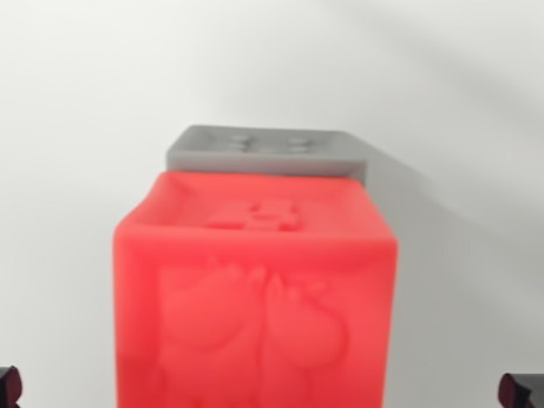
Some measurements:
1. is the point at x=322, y=66 further away than 10 centimetres from cam
Yes
2. What distance separates the point at x=286, y=169 from the point at x=431, y=293 (cm)? Digits only.
9.1
3. For this image, determine the depth of the point at x=432, y=10. (Unit: cm) Digits only.
19.6
4. camera to the point at x=286, y=169 distance pls
(Unit: cm) Digits only.
16.0
5. The point at x=35, y=294 to the point at x=379, y=28, how far (cm)? Digits only.
15.3
6. Give the depth of the point at x=35, y=294 relative to the camera. (Unit: cm) Digits only.
21.9
7. Has the point at x=379, y=28 got more than 10 centimetres of space between it and the camera?
Yes
